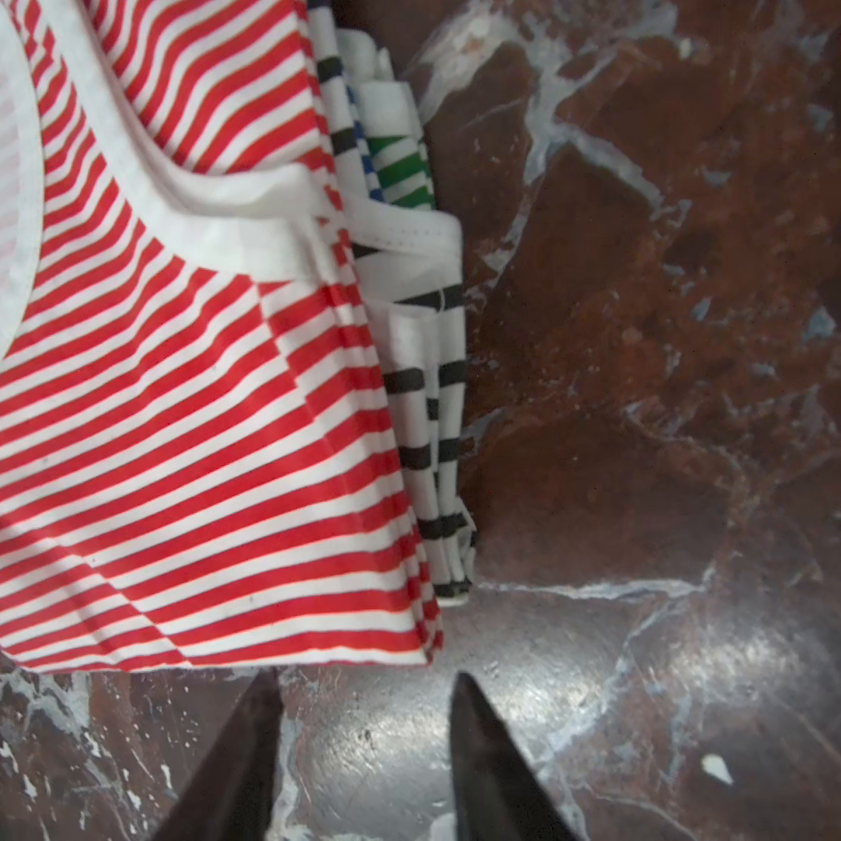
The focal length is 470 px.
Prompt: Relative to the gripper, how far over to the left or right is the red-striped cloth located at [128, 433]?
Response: Close to 7.7 centimeters to the left.

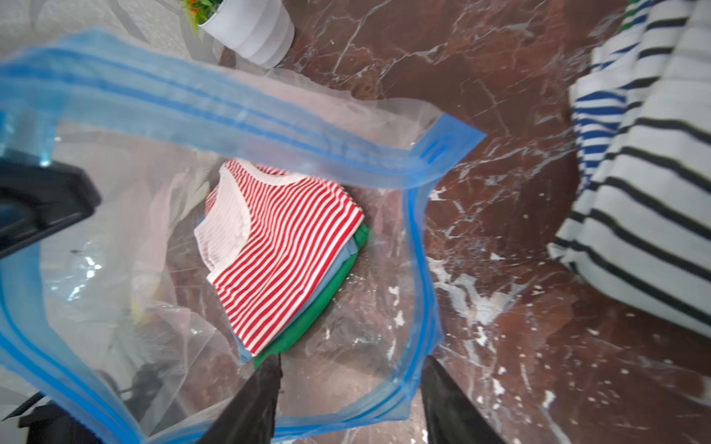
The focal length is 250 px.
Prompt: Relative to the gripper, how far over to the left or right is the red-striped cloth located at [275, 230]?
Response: Close to 8.9 centimeters to the left.

